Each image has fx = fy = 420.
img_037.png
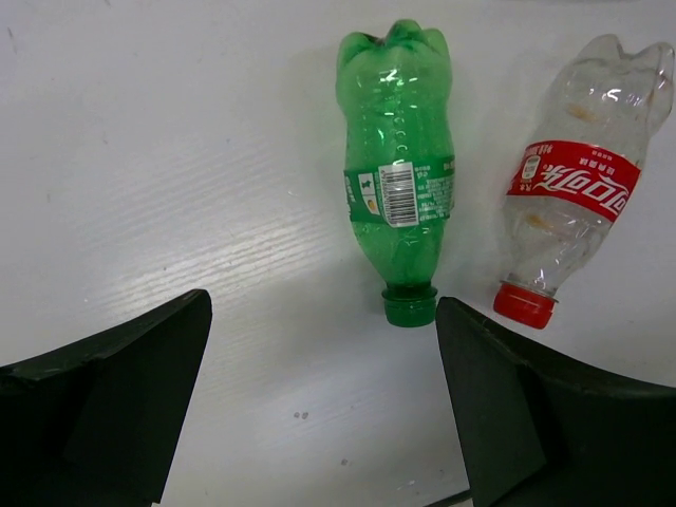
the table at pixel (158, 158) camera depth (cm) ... 26
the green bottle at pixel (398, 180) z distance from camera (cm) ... 20
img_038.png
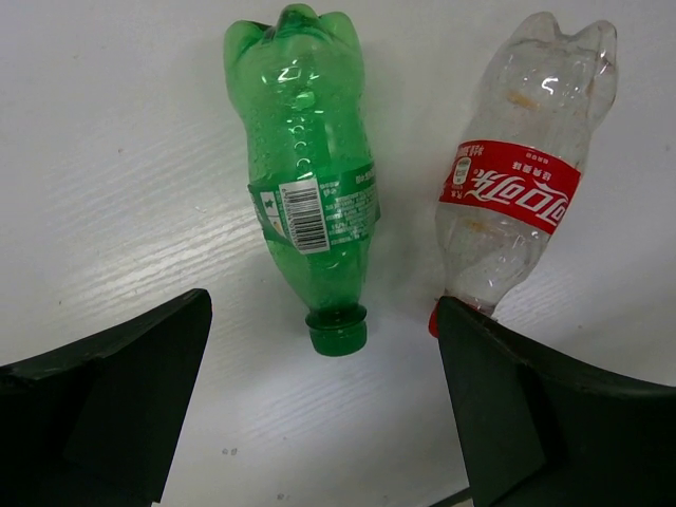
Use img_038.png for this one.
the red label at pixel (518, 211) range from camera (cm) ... 18
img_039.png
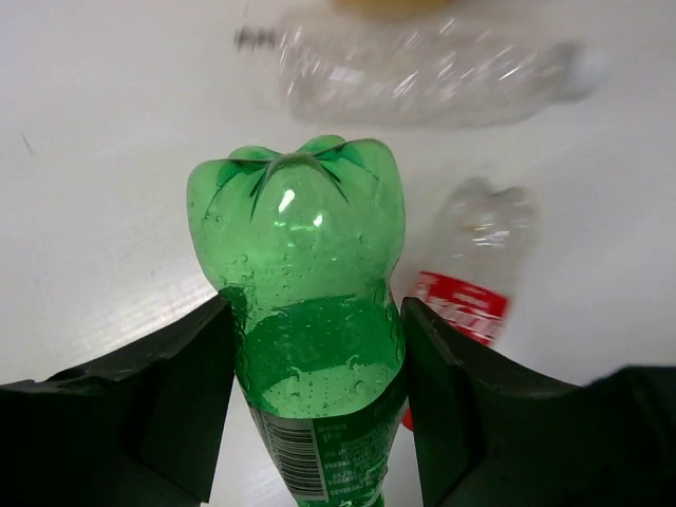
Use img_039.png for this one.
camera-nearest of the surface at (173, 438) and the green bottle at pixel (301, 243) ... surface at (173, 438)
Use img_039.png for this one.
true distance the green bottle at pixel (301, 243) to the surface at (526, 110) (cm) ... 26
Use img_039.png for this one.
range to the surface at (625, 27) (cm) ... 31
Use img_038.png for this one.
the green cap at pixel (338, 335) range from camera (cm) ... 21
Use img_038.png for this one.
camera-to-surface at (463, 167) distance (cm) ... 20
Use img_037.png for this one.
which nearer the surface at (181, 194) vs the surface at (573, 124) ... surface at (573, 124)
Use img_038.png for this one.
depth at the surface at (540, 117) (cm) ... 18
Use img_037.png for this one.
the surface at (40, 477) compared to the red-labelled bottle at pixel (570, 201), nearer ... surface at (40, 477)
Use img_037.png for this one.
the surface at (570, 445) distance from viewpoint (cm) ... 6
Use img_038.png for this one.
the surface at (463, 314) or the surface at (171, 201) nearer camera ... surface at (463, 314)
